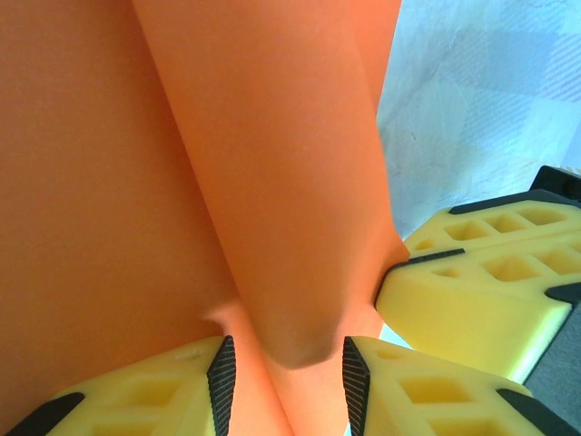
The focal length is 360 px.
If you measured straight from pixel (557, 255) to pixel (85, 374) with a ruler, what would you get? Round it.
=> It's about 0.11 m.
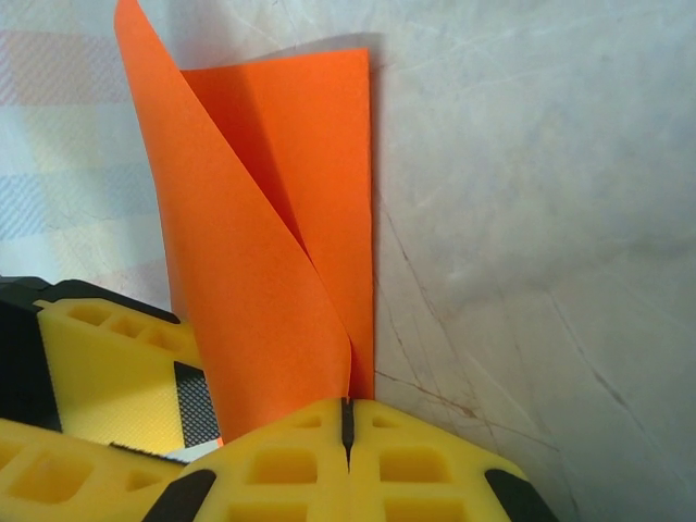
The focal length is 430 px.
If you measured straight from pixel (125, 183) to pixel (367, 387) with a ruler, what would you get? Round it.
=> It's about 0.12 m.
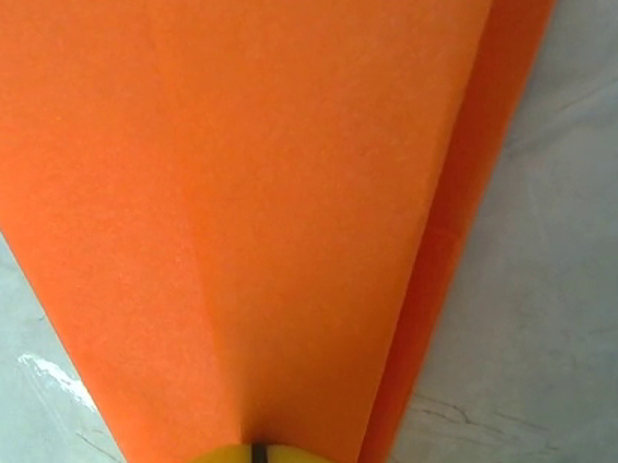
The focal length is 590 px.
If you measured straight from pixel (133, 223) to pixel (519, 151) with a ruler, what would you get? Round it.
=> It's about 0.05 m.
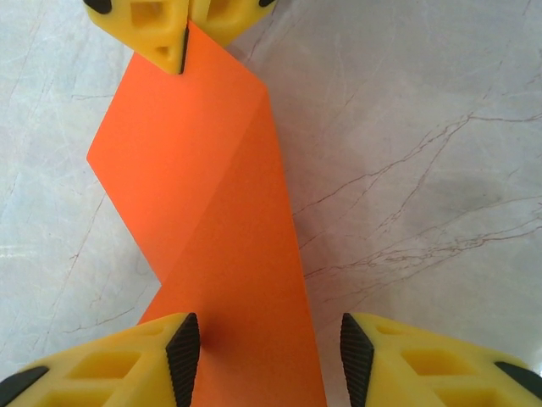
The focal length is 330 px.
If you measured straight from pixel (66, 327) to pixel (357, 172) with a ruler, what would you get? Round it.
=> It's about 0.18 m.
